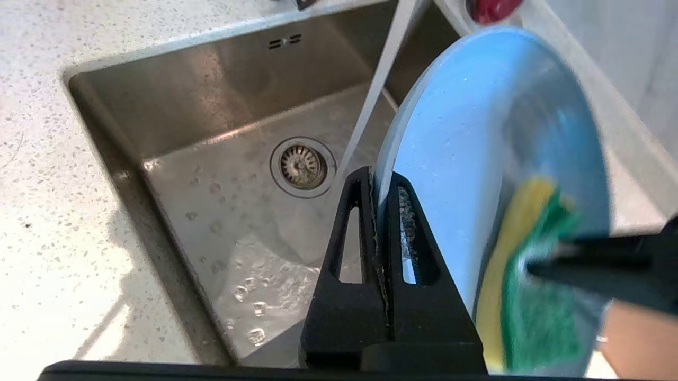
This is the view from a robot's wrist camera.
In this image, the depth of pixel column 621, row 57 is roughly forty-eight centimetres.
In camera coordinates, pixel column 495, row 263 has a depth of eighteen centimetres.
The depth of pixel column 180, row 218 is forty-nine centimetres.
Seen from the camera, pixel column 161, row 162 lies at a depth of fifty-one centimetres.
